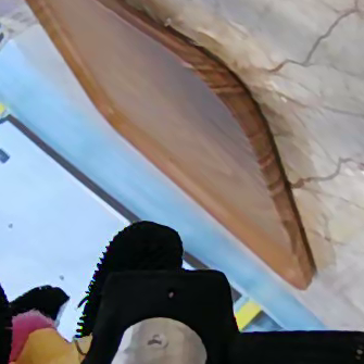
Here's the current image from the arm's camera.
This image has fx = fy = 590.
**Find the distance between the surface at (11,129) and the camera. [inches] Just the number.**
34.9

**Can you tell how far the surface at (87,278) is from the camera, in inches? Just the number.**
25.9

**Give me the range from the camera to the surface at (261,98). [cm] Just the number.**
29.0

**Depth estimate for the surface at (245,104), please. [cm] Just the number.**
29.2

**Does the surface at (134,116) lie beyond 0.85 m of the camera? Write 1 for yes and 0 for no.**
0

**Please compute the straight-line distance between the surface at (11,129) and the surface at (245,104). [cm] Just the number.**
65.7

